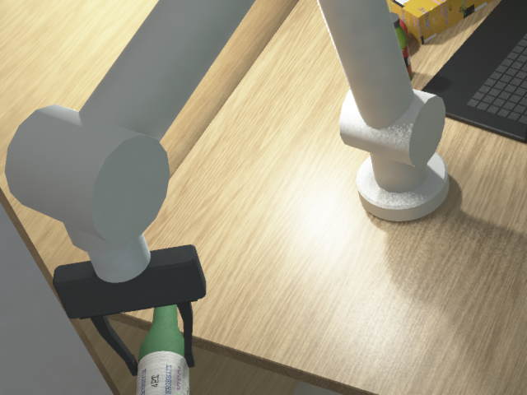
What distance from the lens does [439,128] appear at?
4.879 ft

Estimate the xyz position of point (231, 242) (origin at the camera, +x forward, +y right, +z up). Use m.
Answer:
(1.592, -0.050, -0.071)

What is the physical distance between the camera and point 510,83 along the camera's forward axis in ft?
5.529

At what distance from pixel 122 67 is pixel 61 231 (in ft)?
1.960

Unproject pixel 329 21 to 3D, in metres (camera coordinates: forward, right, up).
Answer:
(1.284, 0.085, 0.225)

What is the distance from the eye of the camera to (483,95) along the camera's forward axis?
167.9 cm

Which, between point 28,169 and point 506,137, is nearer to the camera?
point 28,169

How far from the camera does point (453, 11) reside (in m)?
1.824

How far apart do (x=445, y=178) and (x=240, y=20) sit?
0.599m

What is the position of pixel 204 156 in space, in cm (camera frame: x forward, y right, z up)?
(174.4, -10.2, 7.1)

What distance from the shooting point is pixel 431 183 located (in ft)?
5.048

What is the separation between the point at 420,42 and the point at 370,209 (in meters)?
0.418

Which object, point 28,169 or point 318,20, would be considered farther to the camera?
point 318,20

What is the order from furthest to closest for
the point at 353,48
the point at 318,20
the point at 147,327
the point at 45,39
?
1. the point at 318,20
2. the point at 147,327
3. the point at 45,39
4. the point at 353,48

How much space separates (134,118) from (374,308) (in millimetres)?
602

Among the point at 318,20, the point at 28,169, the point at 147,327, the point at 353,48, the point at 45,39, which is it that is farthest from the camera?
the point at 318,20

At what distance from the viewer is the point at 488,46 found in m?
1.764

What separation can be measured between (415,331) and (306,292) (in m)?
0.178

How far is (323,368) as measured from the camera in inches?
54.80

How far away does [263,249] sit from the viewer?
5.139 ft

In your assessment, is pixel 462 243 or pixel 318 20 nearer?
pixel 462 243

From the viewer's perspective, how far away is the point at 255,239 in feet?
5.198

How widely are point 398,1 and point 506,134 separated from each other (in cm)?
36.4
